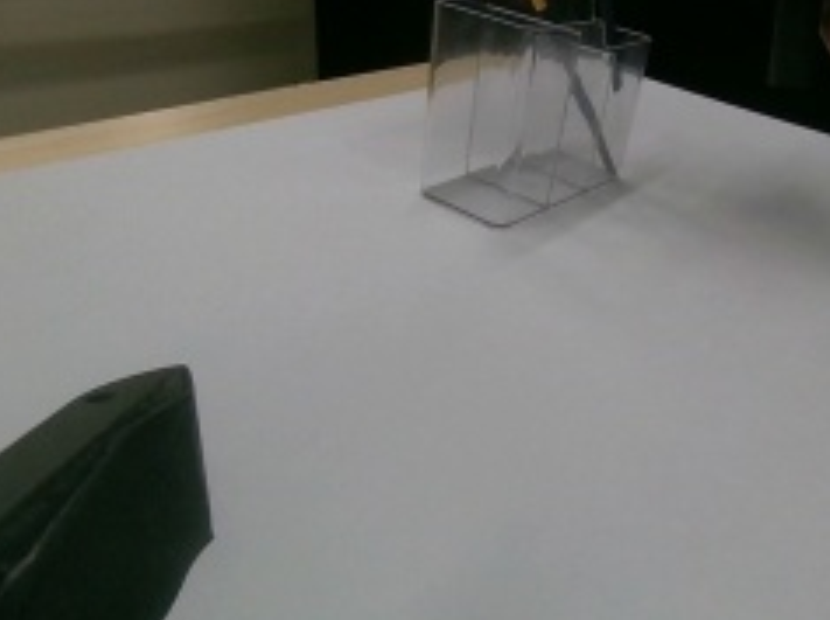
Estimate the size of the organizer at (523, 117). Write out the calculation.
True size ≈ 10.2 cm
Edge pixels: (524, 218), (541, 12)
Size in the image = √((541 − 524)² + (218 − 12)²) = 207 px
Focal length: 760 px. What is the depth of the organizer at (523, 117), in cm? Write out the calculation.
Depth = focal length × true size / size in the image = 760 × 10.2 / 207 = 37.4 cm
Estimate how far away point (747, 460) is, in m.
0.27
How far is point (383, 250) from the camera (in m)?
0.36
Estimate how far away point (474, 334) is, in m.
0.31
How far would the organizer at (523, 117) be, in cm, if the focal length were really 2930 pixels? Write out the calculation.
Depth = focal length × true size / size in the image = 2930 × 10.2 / 207 = 144.4 cm
